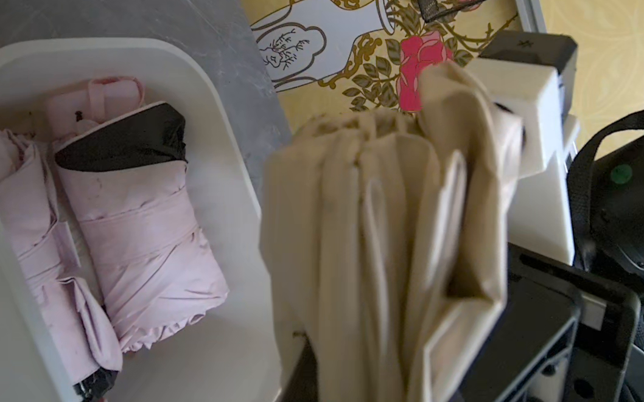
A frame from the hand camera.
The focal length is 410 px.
For this image, determine the depth of point (x=399, y=81). (Unit: cm) 64.3 centimetres
Give the depth of point (x=7, y=133) relative to the camera. (Unit: cm) 23.8 centimetres
Range to point (x=81, y=253)? (Unit: cm) 29.0 centimetres
Point (x=235, y=320) — depth? (Unit: cm) 35.3 centimetres
Which sits closer to the camera, point (x=128, y=125) or point (x=181, y=12), in this frame? point (x=128, y=125)
So how far away from us is point (x=19, y=233) in this picture? (Unit: cm) 23.2 centimetres
